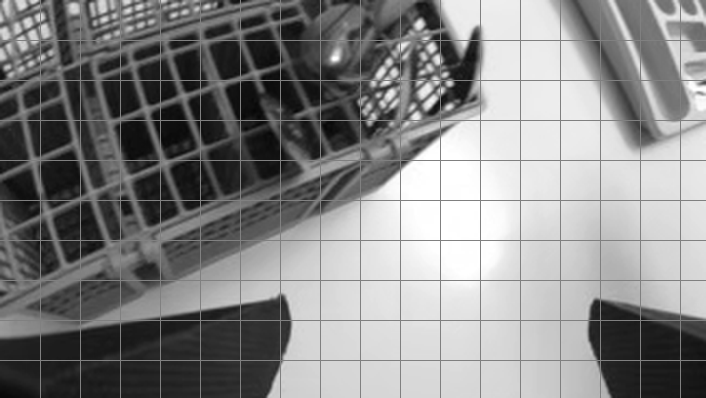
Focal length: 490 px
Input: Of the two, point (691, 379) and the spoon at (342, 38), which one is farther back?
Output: spoon at (342, 38)
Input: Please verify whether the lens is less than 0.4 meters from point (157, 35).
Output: Yes.
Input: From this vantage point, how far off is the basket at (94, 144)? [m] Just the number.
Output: 0.156
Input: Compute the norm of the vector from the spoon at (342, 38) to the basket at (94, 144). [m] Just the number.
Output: 0.098
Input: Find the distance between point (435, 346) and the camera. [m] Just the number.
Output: 0.296
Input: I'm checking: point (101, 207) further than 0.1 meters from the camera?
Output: Yes.
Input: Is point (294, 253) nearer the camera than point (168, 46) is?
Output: No.
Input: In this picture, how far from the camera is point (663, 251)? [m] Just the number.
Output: 0.387
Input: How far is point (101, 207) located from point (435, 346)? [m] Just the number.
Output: 0.217
